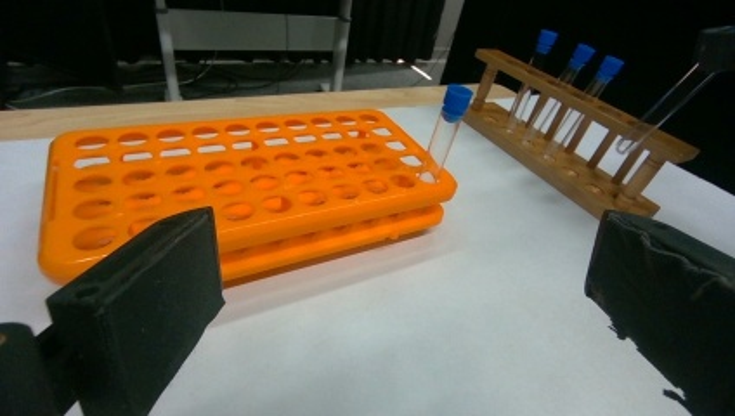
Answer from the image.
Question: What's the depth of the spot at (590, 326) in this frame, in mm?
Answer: 254

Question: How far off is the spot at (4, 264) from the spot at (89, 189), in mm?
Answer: 69

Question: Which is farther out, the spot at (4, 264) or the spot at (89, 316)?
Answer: spot at (4, 264)

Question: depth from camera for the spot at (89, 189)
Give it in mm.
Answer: 207

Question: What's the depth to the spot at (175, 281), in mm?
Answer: 70

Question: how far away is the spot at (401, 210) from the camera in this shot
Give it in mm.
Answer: 257

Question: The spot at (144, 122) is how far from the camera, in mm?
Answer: 388

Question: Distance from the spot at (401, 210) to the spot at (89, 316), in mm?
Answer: 214

